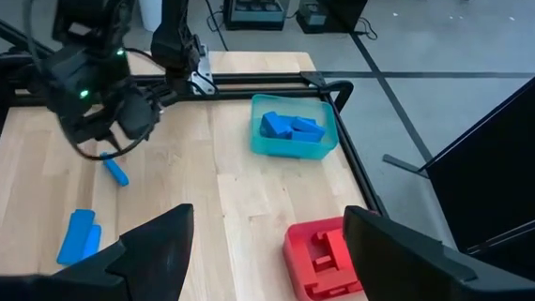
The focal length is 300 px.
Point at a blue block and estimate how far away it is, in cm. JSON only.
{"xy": [120, 175], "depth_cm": 57.3}
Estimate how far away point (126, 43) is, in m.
2.068
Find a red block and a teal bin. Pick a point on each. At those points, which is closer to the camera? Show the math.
Red block: pixel (324, 278), depth ~ 48.8 cm
Teal bin: pixel (313, 109), depth ~ 74.5 cm
Depths: 48.8 < 74.5
Closer: red block
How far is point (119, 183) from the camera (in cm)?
58.1
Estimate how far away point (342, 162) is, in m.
0.687
